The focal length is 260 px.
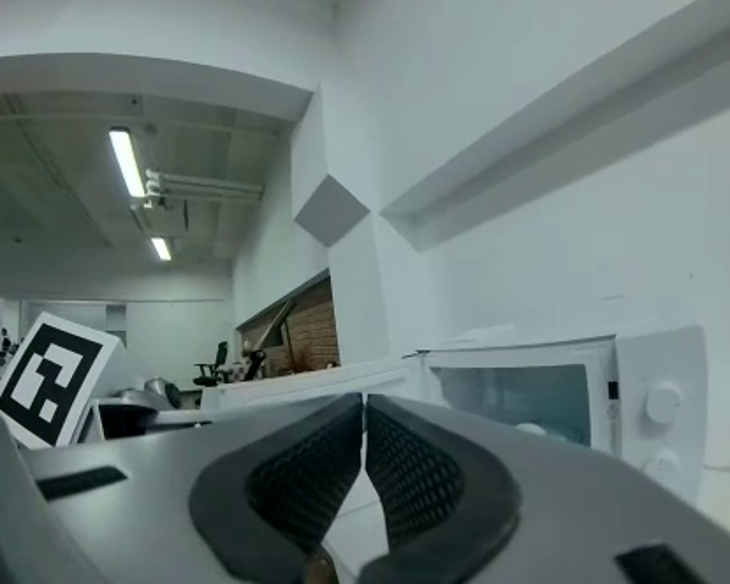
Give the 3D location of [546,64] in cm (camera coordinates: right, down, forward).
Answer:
(39.7, -48.9, 38.7)

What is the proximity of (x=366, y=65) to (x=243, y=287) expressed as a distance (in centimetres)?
401.9

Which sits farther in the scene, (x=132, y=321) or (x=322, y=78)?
(x=132, y=321)

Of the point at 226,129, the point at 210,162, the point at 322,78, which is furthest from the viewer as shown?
the point at 210,162

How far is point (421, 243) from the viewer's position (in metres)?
0.994

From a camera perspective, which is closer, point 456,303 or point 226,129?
point 456,303

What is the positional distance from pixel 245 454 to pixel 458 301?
0.867 meters

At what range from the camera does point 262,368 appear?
11.538 ft

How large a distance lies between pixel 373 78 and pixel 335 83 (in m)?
0.189

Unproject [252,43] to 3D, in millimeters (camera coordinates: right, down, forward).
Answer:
(-562, -1197, 921)

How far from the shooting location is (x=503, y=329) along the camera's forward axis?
1.847 ft

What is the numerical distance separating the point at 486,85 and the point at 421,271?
64.9 centimetres

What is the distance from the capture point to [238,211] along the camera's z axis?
4.009 meters

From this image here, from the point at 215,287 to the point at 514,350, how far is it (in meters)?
6.621

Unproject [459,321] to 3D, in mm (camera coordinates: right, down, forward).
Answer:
(316, 100, 857)

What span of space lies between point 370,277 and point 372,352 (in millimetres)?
276

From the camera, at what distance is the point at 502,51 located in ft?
1.531

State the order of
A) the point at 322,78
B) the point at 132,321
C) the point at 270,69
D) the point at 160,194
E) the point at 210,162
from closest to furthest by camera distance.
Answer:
the point at 270,69, the point at 322,78, the point at 160,194, the point at 210,162, the point at 132,321

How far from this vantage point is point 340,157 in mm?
916

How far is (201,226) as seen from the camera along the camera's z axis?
445.4cm

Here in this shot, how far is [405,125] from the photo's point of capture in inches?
31.14

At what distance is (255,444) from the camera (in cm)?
7.0

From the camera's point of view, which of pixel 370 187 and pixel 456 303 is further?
pixel 370 187
